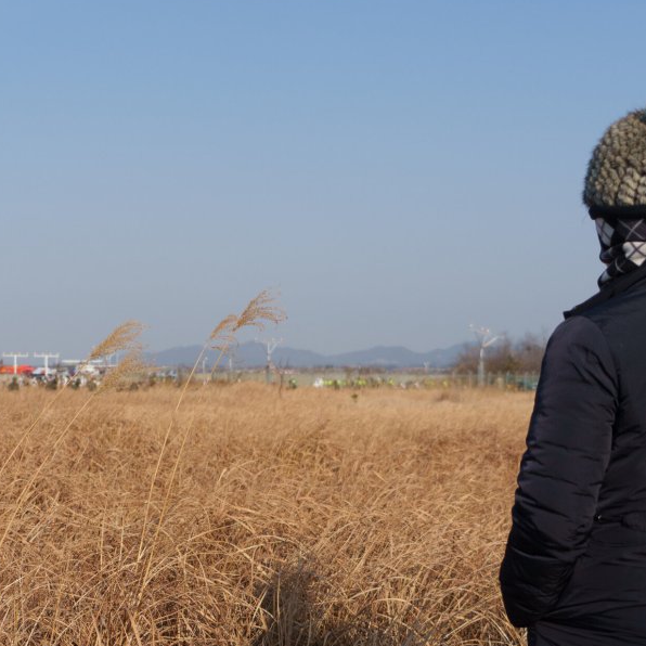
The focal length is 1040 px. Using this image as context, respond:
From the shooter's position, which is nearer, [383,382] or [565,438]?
[565,438]

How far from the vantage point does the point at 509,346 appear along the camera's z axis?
73654 millimetres

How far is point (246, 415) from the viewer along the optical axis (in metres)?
10.9

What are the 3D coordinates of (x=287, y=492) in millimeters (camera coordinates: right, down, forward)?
(-209, 1005, 6117)

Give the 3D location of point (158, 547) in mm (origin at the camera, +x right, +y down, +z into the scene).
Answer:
(-716, 981, 4489)

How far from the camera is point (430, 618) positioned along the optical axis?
4.57 meters

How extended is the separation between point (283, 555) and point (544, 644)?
2917 mm

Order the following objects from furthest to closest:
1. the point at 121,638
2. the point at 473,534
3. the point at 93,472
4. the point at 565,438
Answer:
the point at 93,472 > the point at 473,534 > the point at 121,638 > the point at 565,438

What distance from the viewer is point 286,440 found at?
9365 mm

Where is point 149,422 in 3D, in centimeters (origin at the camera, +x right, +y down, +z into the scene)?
(-167, 95, 990)

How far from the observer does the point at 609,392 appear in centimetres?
191

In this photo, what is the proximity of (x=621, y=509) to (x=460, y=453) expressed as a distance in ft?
28.9

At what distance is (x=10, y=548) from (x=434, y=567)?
1.99m

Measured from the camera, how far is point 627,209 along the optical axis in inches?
82.5

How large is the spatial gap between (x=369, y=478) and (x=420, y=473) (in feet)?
4.33

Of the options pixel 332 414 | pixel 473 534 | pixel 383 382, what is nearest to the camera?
pixel 473 534

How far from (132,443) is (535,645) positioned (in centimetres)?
719

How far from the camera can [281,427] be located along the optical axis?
9818 mm

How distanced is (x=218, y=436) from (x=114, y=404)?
197 cm

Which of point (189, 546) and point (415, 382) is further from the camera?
point (415, 382)

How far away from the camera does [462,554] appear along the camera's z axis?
5076 millimetres

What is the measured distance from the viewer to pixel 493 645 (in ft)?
14.9

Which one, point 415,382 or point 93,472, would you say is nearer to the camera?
point 93,472
